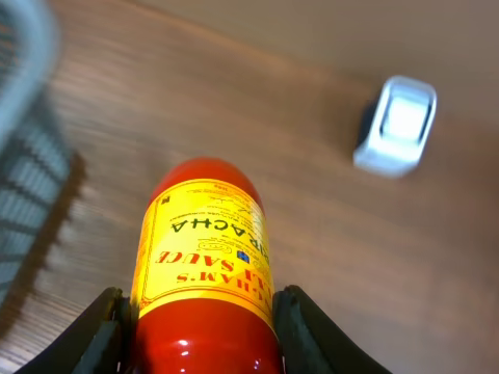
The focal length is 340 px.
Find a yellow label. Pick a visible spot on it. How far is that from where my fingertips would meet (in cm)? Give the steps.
Where the fingertips would meet: at (199, 306), depth ≈ 9.5 cm
Yellow label: at (204, 250), depth ≈ 9.3 cm
Ahead = object depth - fingertip depth = 9.3 - 9.5 = -0.2 cm
Right of the fingertips ≈ 0.1 cm
Down from the fingertips ≈ -1.6 cm
Distance = √(ahead² + right² + down²) = √((-0.2)² + 0.1² + (-1.6)²) = 1.6 cm
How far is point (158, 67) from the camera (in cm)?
59.2
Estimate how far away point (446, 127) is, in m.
0.63
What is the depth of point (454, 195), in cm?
59.7
